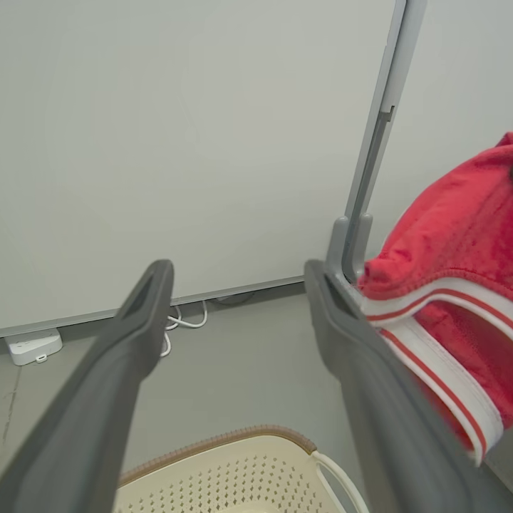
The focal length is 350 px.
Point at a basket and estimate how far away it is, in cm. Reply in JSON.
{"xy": [251, 471], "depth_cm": 46.5}
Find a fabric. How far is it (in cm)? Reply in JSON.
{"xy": [486, 275], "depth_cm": 18.4}
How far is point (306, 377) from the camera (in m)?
0.714
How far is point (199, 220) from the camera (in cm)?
70.5
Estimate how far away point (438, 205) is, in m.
0.189
